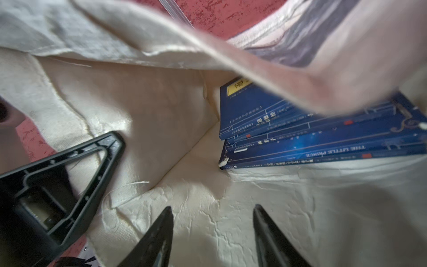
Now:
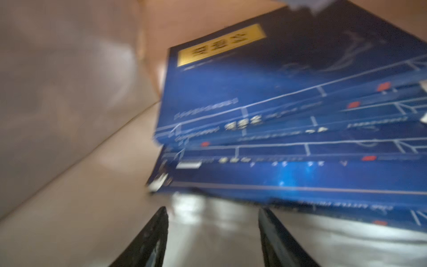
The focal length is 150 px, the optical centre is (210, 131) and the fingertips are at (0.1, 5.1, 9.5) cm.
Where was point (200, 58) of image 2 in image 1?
[239, 89]
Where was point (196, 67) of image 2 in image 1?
[237, 94]
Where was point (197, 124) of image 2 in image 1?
[241, 123]
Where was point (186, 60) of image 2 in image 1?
[231, 91]
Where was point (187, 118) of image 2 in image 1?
[235, 122]
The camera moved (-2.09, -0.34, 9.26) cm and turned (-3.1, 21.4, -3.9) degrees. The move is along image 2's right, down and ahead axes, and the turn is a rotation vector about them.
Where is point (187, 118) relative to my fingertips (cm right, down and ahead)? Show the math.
In image 1: (235, 122)
Lens distortion: small
Corrected for the turn = (235, 122) rotated by (3.1, -21.4, 3.9) degrees = (179, 113)
Parallax in x = 179 − 187 = -8 px, too small to triangulate
Depth ≈ 12.5 cm
Right of the camera = (x − centre x) × depth ÷ focal length = (187 − 210) × 12.5 ÷ 150 = -1.9 cm
Down from the camera = (y − centre y) × depth ÷ focal length = (118 − 131) × 12.5 ÷ 150 = -1.1 cm
From the fingertips = (right, down, depth) − fingertips = (-1.9, -1.1, 12.5) − (0.1, 5.1, 9.5) = (-2.0, -6.2, 3.0) cm
Between the fingers? no
